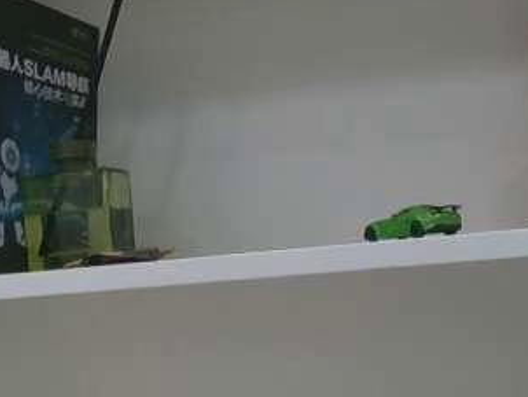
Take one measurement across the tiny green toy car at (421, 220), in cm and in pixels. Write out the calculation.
Physical size ≈ 7.3 cm
Opposite edges: (368, 225), (461, 217)
Apparent size = √((461 − 368)² + (225 − 217)²) = 93 px
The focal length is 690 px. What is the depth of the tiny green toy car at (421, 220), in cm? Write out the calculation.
Depth = focal length × physical size / apparent size = 690 × 7.3 / 93 = 54.2 cm
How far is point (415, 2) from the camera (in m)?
0.674
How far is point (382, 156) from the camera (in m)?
0.689
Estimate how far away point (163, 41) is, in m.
0.726
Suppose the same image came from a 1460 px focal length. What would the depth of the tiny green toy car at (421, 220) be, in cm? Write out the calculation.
Depth = focal length × physical size / apparent size = 1460 × 7.3 / 93 = 114.6 cm
